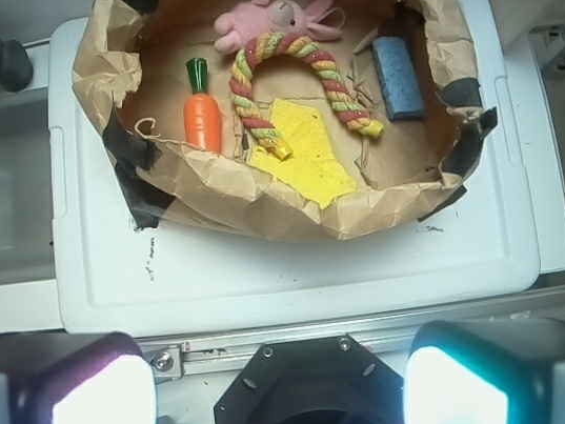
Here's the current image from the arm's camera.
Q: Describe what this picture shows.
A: A crumpled brown paper bag with black tape sits on a white plastic surface and holds a toy carrot, a pink plush toy, a bent multicoloured rope, a blue block and a flat yellow piece, with parts of a gripper along the bottom edge.
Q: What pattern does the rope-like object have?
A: It has twisted, spiralling bands of red, yellow and green.
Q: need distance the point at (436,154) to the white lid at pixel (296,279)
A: 15.5cm
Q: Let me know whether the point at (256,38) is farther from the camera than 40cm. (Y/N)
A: N
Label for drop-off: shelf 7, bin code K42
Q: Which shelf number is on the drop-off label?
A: Shelf 7
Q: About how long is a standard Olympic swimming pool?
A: 50 metres
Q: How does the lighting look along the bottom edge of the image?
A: Two very bright, overexposed glows appear near the bottom left and bottom right.
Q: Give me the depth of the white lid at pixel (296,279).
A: 28.8cm
